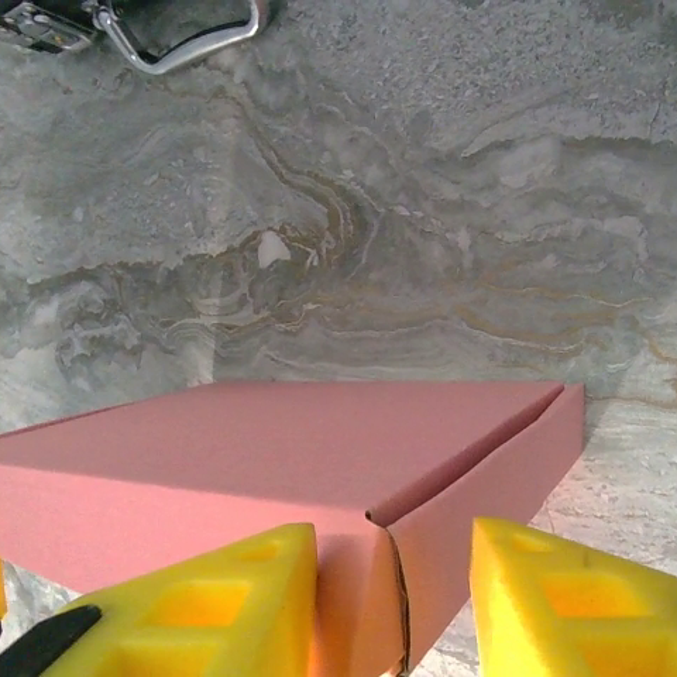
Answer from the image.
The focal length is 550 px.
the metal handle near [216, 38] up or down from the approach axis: up
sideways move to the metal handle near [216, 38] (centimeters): left by 8.7
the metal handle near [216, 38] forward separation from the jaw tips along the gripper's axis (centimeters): 24.2
